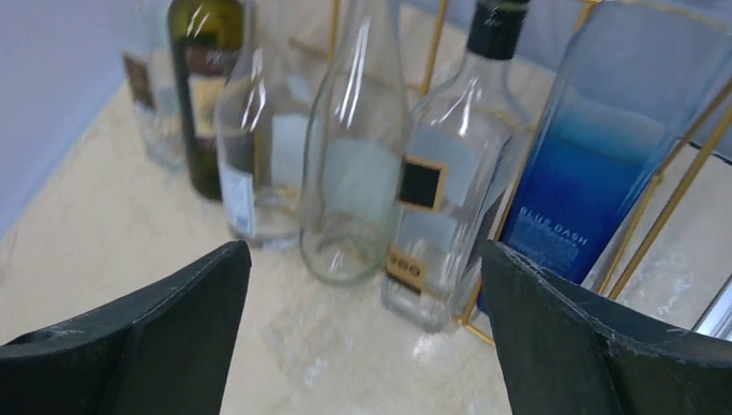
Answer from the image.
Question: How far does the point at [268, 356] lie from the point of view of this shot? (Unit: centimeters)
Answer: I'd estimate 47.3 cm.

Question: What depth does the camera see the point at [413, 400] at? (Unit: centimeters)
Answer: 42.0 cm or so.

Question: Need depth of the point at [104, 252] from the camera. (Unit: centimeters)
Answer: Roughly 57.7 cm.

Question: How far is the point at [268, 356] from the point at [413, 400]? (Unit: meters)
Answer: The distance is about 0.152 m.

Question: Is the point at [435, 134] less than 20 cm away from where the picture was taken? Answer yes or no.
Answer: No

